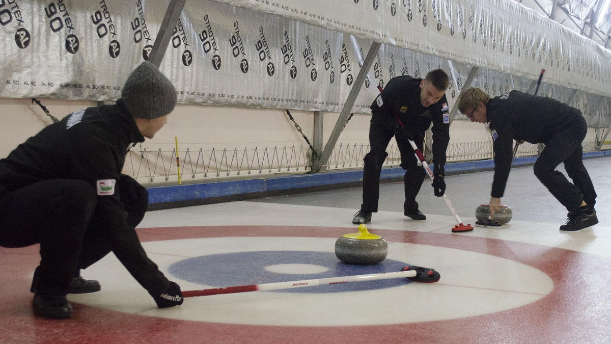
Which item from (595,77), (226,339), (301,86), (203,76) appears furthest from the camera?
(595,77)

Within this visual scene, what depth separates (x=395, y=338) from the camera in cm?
205

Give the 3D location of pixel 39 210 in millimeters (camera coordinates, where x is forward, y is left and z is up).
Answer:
(2111, 938, -137)

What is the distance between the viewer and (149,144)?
641 centimetres

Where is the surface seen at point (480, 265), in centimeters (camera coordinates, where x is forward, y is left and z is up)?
(340, -100, -53)

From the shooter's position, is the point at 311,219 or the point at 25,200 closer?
the point at 25,200

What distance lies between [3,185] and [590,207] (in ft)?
15.2

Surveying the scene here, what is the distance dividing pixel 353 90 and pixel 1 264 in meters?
6.03

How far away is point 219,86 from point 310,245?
3.48m

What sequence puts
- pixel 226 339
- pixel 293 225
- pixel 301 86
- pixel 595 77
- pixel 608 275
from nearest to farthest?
pixel 226 339, pixel 608 275, pixel 293 225, pixel 301 86, pixel 595 77

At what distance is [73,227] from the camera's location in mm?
2125

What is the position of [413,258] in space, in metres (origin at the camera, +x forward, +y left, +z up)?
(3.60, -0.65, -0.52)

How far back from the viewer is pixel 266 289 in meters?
2.50

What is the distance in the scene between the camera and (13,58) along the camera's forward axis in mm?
4984

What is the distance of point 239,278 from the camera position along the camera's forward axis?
2961 millimetres

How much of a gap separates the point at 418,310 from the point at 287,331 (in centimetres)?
61

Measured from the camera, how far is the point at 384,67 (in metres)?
9.93

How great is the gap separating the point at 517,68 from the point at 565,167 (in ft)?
24.9

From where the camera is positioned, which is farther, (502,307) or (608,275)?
(608,275)

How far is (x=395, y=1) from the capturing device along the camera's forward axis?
8172mm

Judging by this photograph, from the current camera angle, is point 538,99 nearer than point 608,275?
No

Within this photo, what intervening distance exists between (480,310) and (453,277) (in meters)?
0.63

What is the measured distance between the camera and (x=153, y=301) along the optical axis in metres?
2.51
